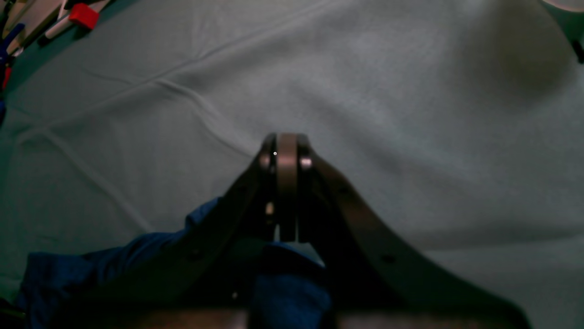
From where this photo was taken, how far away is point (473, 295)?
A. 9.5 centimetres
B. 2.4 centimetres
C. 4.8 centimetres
C.
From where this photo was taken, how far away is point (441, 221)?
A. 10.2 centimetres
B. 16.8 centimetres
B.
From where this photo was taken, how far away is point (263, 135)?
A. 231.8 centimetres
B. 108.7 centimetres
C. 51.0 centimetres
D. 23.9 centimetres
D.
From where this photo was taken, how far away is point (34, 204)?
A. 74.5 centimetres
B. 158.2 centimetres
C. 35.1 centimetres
C.
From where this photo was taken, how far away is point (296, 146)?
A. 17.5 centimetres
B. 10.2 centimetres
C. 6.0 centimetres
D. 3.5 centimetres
B.
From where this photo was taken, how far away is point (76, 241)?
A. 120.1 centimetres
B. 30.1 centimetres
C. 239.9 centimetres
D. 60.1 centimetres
B.
